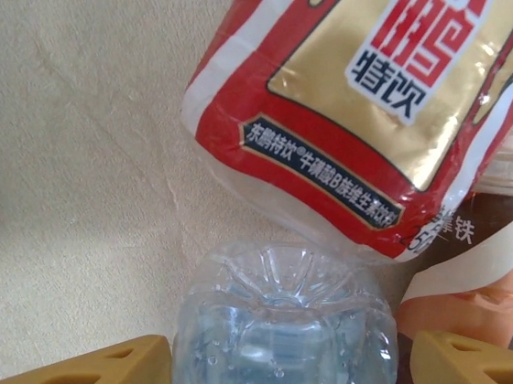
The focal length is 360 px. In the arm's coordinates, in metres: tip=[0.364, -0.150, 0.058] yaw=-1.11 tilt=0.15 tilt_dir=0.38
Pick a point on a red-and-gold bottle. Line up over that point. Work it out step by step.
Red-and-gold bottle: at (380, 101)
Where the gripper would land: (287, 347)
Error right in the picture ≈ 0.014 m
Error up in the picture ≈ 0.062 m
Picture right, in the arm's axes = (cos(yaw), sin(yaw)) = (cos(-1.11), sin(-1.11)) = (0.445, -0.896)
Picture up, in the arm's axes = (-sin(yaw), cos(yaw)) = (0.896, 0.445)
Move = error right × picture right + error up × picture up = 0.014 × (0.445, -0.896) + 0.062 × (0.896, 0.445) = (0.062, 0.015) m
New position = tip + move = (0.364, -0.150) + (0.062, 0.015) = (0.426, -0.135) m
Length of the move = √(0.062² + 0.015²) = 0.064 m
Lined up to begin with (within 0.02 m)? 0.064 ≥ 0.02, so no
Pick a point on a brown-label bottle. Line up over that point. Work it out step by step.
Brown-label bottle: at (508, 274)
Where the gripper would land: (287, 347)
Error right in the picture ≈ 0.055 m
Error up in the picture ≈ 0.021 m
Picture right, in the arm's axes = (cos(yaw), sin(yaw)) = (cos(-1.11), sin(-1.11)) = (0.445, -0.896)
Picture up, in the arm's axes = (-sin(yaw), cos(yaw)) = (0.896, 0.445)
Move = error right × picture right + error up × picture up = 0.055 × (0.445, -0.896) + 0.021 × (0.896, 0.445) = (0.043, -0.040) m
New position = tip + move = (0.364, -0.150) + (0.043, -0.040) = (0.407, -0.190) m
Length of the move = √(0.043² + (-0.040)²) = 0.059 m
Lined up to begin with (within 0.02 m)? 0.059 ≥ 0.02, so no
